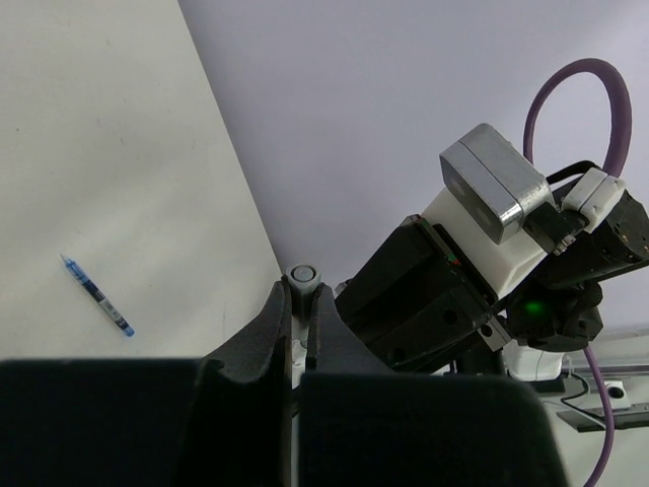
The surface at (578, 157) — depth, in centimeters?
roughly 68.3 cm
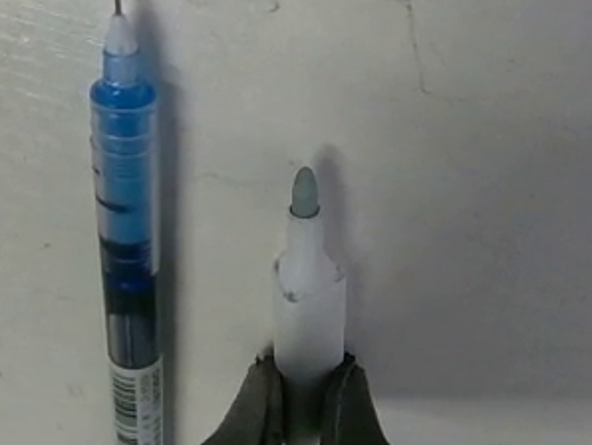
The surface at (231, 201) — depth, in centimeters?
roughly 12.5 cm
